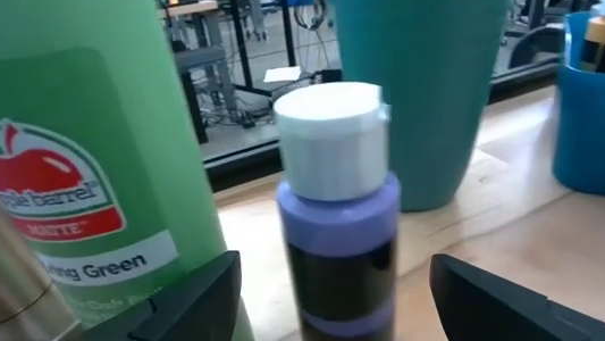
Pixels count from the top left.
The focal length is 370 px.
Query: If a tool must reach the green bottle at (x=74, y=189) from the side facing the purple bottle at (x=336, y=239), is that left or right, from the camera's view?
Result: right
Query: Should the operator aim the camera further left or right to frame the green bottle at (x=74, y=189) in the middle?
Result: left
